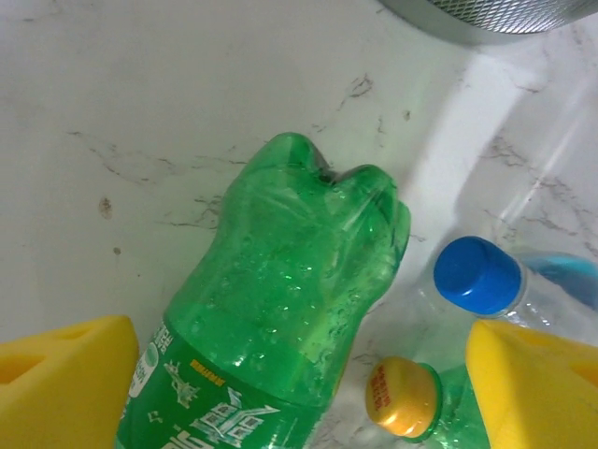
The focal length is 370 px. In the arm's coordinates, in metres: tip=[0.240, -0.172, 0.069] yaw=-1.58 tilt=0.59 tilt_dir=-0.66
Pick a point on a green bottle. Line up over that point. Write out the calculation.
Green bottle: at (239, 369)
Going straight down, the gripper lands at: (297, 333)
Gap right in the image ≈ -0.016 m
Gap up in the image ≈ -0.007 m
Image right, in the arm's axes = (cos(yaw), sin(yaw)) = (cos(-1.58), sin(-1.58)) = (-0.009, -1.000)
Image up, in the arm's axes = (-sin(yaw), cos(yaw)) = (1.000, -0.009)
Move = gap right × image right + gap up × image up = -0.016 × (-0.009, -1.000) + (-0.007) × (1.000, -0.009) = (-0.007, 0.016) m
New position = tip + move = (0.240, -0.172) + (-0.007, 0.016) = (0.233, -0.156) m
Length of the move = √((-0.007)² + 0.016²) = 0.017 m
Lined up before the move (within 0.02 m)? 0.017 < 0.02, so yes
